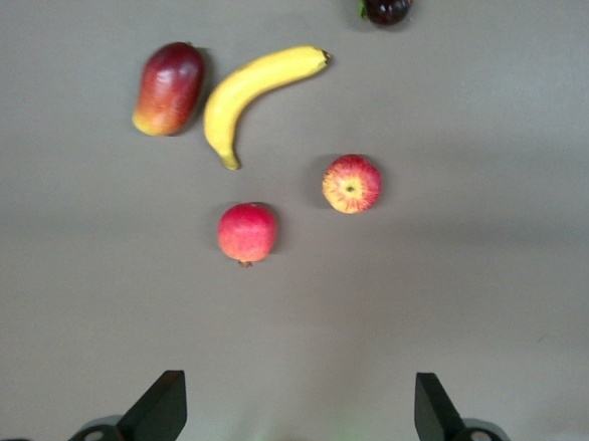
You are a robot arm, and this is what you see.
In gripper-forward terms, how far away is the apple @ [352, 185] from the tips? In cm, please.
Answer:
32.3 cm
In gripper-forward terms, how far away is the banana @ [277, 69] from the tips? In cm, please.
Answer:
32.0 cm
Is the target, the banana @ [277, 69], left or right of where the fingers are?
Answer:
left
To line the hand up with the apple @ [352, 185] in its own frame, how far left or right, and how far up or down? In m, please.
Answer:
right by 0.043 m, then up by 0.108 m
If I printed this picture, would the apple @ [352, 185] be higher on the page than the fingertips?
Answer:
yes
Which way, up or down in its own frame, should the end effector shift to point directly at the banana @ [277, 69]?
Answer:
up
